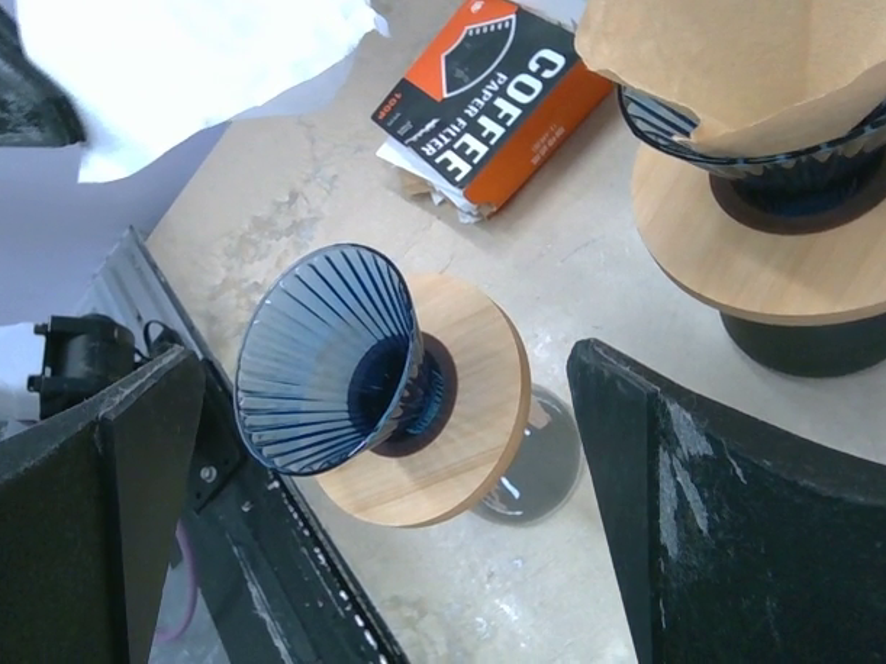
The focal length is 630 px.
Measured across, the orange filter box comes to 13.1cm.
